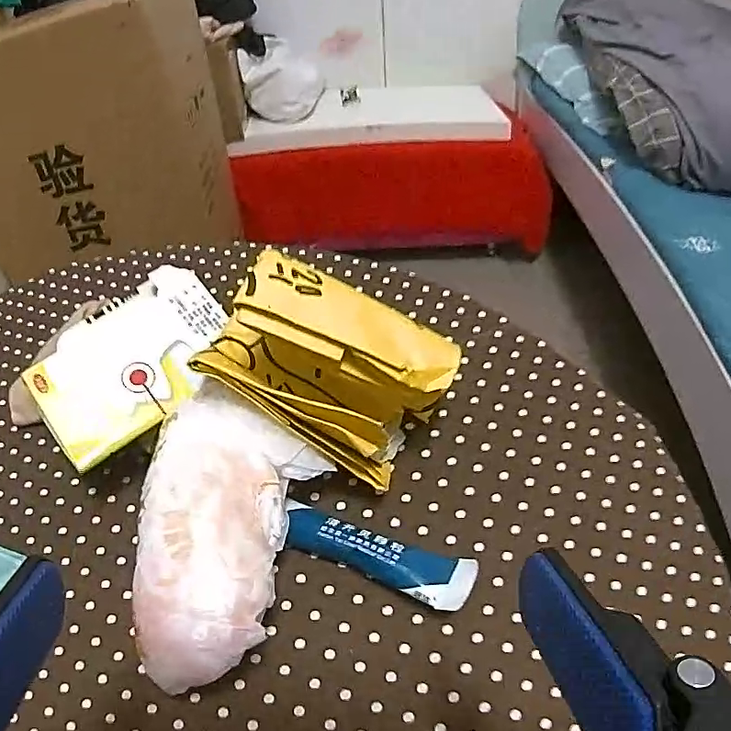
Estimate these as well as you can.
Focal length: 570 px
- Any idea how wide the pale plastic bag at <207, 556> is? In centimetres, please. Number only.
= 4.9
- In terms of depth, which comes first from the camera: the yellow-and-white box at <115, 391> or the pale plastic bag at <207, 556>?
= pale plastic bag
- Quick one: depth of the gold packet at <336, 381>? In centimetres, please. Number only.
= 20.8
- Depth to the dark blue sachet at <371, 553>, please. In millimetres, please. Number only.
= 196
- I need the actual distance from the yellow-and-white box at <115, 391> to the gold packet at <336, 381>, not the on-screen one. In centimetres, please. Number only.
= 9.3
